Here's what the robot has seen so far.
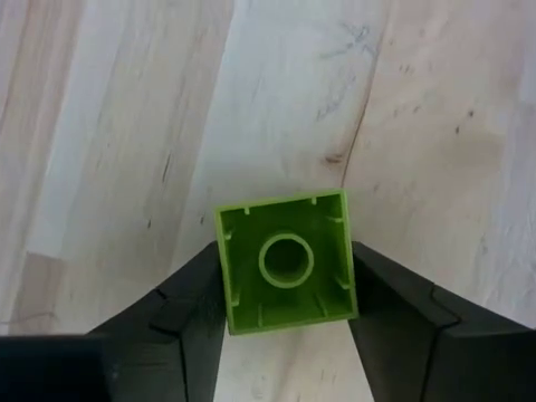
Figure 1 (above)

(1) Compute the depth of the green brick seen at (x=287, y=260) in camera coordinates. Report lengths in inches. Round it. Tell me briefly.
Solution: 4 inches.
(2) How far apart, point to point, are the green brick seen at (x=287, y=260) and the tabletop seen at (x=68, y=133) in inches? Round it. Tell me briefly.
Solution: I'd say 3 inches.
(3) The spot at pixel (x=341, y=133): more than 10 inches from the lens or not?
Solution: No
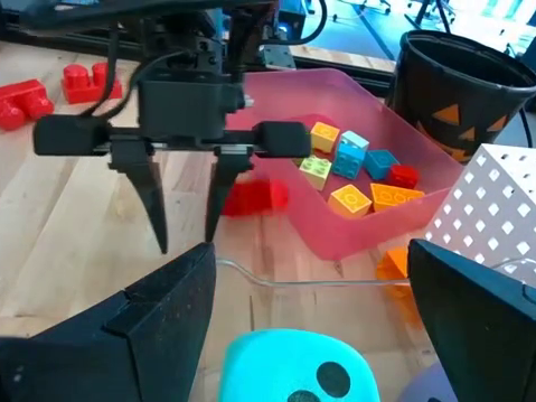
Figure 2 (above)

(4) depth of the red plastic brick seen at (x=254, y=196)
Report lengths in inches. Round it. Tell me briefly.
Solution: Maybe 14 inches.
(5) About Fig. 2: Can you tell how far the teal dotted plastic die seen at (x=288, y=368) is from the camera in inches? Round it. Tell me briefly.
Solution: Close to 7 inches.
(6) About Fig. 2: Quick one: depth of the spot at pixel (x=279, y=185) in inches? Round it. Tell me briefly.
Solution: Depth: 14 inches.
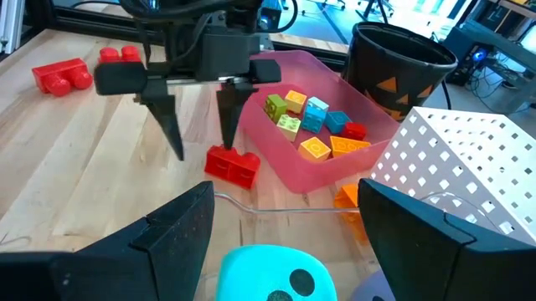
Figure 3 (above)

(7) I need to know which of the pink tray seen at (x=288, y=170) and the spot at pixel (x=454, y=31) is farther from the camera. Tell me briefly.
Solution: I think the spot at pixel (x=454, y=31).
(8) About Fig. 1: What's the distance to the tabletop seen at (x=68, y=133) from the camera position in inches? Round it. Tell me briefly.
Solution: The camera is 4 inches from the tabletop seen at (x=68, y=133).
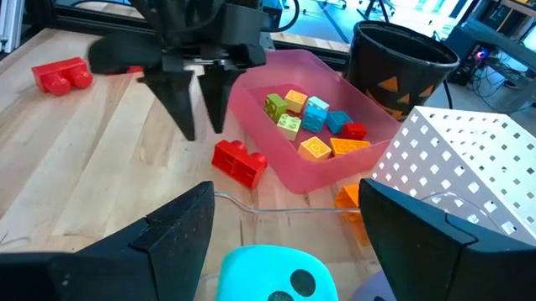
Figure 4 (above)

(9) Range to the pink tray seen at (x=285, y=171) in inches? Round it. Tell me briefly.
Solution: Around 13 inches.
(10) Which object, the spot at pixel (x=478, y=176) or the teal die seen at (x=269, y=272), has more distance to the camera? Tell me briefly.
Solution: It would be the spot at pixel (x=478, y=176).
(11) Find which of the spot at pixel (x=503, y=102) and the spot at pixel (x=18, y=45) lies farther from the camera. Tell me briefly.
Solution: The spot at pixel (x=503, y=102) lies farther out.
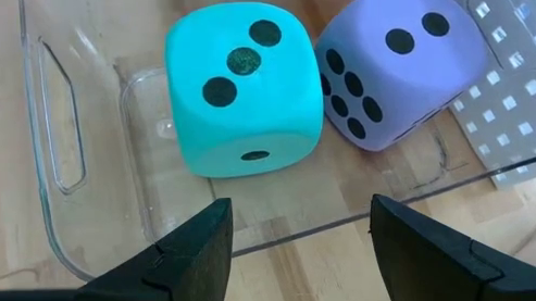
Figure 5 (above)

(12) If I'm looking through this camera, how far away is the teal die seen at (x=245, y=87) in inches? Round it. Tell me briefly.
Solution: 7 inches.
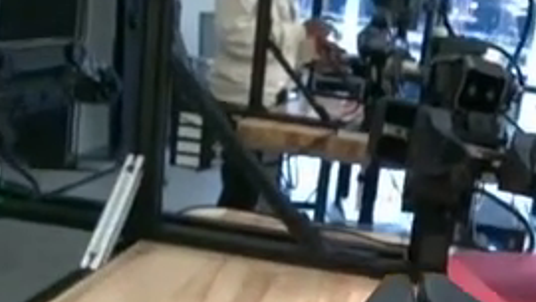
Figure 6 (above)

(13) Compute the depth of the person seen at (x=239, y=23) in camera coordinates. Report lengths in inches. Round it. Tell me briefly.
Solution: The camera is 88 inches from the person seen at (x=239, y=23).
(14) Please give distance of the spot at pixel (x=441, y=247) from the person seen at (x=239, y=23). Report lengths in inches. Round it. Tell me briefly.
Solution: roughly 64 inches
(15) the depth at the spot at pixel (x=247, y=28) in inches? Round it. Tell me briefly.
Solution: Estimated at 87 inches.
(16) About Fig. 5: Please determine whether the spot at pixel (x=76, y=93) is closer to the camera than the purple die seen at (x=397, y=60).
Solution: No
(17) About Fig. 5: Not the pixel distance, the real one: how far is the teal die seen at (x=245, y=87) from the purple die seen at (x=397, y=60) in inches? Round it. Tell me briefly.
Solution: I'd say 3 inches.
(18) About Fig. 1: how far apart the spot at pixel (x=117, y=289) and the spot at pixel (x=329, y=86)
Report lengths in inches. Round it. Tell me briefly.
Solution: Best guess: 4 inches.
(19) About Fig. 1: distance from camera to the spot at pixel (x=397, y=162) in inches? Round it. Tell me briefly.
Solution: The spot at pixel (x=397, y=162) sits about 4 inches away.
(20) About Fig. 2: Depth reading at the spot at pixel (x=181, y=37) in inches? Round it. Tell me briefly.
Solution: 10 inches from the camera.
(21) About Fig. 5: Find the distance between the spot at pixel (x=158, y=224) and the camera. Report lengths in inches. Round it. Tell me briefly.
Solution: 9 inches.
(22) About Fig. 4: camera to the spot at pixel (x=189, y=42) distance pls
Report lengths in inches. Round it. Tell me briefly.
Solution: About 10 inches.
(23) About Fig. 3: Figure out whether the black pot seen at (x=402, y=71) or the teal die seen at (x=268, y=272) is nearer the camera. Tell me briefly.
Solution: I'd say the teal die.
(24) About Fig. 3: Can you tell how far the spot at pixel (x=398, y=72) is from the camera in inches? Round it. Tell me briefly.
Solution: It's 16 inches away.
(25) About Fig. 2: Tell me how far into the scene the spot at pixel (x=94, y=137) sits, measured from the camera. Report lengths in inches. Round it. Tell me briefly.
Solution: 10 inches from the camera.
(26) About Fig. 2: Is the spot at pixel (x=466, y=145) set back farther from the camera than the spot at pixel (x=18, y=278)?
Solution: Yes
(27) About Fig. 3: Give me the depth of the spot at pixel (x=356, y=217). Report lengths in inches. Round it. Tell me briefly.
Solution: That's 13 inches.
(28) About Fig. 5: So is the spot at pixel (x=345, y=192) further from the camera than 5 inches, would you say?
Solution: Yes
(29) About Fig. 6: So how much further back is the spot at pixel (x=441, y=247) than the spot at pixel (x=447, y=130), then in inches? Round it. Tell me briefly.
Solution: It's 7 inches farther away.
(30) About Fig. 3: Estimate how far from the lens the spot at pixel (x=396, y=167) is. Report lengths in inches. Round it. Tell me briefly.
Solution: The spot at pixel (x=396, y=167) sits about 13 inches away.
